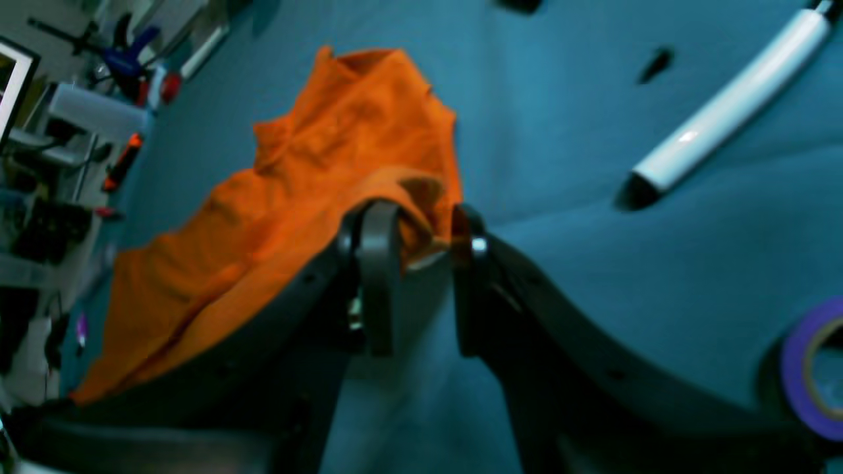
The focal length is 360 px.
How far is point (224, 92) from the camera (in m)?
0.46
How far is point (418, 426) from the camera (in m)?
0.21
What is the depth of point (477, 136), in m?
0.23
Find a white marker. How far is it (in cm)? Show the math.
Location: (731, 106)
Edges: (716, 93), (745, 124)
Apparent size = √((745 - 716)² + (124 - 93)²) = 42 px
Real size ≈ 1.8 cm
Distance from the camera = focal length · real size / apparent size = 360 · 1.8 / 42 = 15.4 cm
